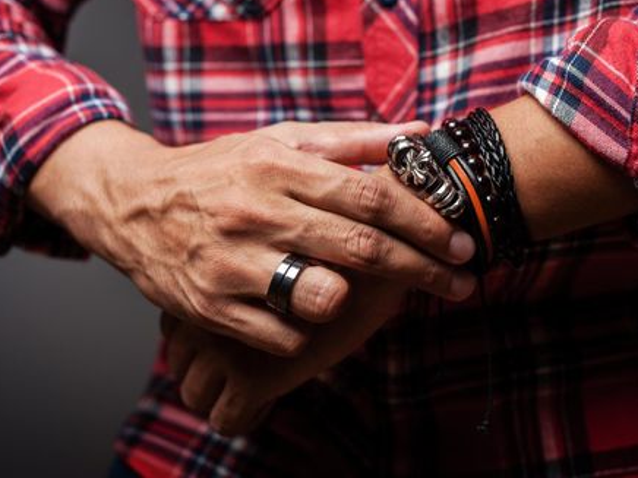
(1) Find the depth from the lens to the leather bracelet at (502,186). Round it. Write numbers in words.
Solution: forty-two centimetres
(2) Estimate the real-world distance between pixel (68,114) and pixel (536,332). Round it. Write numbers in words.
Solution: twenty-four centimetres
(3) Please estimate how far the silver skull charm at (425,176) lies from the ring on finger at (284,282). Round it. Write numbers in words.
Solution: seven centimetres
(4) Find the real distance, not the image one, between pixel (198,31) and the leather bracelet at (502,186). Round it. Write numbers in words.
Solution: twenty centimetres
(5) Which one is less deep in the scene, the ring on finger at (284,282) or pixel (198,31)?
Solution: the ring on finger at (284,282)
